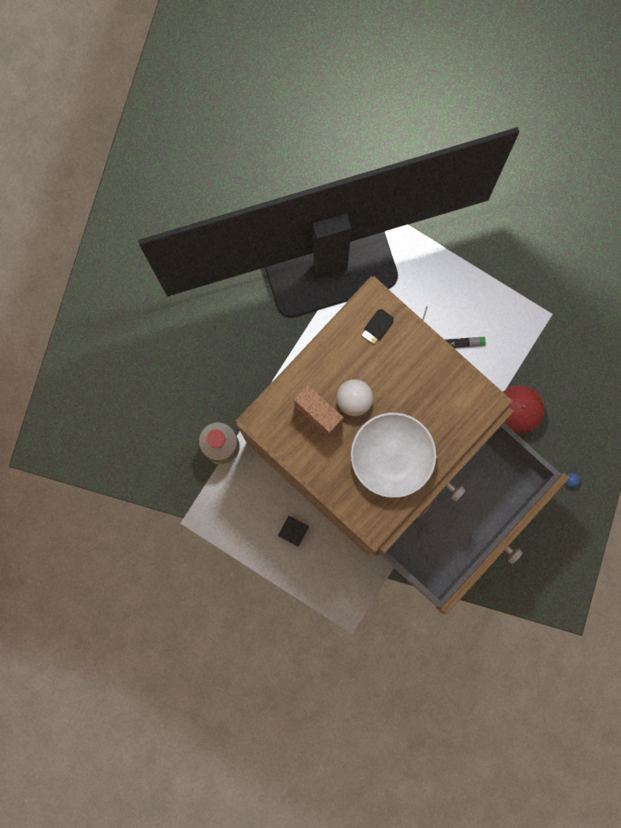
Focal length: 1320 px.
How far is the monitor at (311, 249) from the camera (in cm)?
221.7
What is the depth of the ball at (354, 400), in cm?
190.7
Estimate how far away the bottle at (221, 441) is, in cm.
212.7
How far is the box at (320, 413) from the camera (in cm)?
192.7
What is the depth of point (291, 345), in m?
2.31
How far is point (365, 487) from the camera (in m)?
1.97
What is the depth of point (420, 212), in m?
2.19
